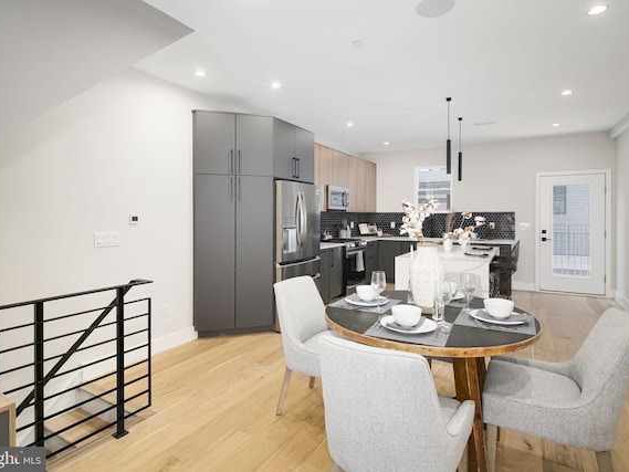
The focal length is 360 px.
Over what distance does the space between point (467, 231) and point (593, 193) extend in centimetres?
476

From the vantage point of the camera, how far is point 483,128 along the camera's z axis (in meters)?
5.34

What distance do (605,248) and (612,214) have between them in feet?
1.73

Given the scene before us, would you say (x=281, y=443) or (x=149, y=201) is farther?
(x=149, y=201)

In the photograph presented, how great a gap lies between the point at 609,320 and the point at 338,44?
249 cm

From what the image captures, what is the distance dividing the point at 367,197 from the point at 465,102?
3.17m

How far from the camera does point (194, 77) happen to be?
3.47 m

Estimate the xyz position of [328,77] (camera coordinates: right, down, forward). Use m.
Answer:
(0.14, -1.52, 3.48)

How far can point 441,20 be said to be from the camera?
2445mm

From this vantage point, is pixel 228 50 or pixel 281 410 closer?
pixel 281 410

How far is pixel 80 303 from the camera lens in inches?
114

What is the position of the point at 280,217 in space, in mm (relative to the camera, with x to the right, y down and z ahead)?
(-377, -208, 4041)

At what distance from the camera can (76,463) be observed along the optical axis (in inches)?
77.0

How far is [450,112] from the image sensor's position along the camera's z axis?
453cm

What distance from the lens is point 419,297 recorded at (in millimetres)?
2041

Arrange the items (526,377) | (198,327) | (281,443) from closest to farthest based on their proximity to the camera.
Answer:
(526,377)
(281,443)
(198,327)

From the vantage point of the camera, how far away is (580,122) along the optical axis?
4945 mm

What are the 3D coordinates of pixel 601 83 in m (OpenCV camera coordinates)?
(2.85, -1.51, 3.53)

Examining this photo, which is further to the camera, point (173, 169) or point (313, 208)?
point (313, 208)

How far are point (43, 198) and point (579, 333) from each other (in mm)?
5197

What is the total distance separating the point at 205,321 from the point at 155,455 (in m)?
1.89

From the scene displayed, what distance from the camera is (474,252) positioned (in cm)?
430

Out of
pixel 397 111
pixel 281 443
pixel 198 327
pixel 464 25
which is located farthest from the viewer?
pixel 397 111
